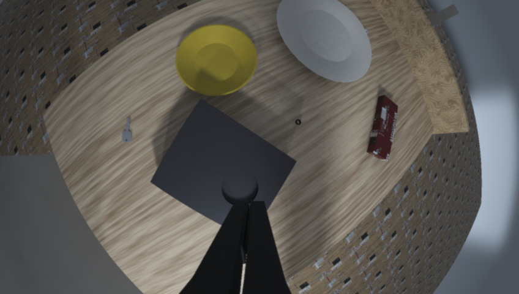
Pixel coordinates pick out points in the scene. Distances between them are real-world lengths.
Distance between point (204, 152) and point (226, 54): 18.0 cm
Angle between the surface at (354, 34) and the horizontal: 17°
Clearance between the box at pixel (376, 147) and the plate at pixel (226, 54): 28.8 cm
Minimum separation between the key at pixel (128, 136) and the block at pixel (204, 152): 7.8 cm
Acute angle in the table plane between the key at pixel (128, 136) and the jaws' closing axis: 84°
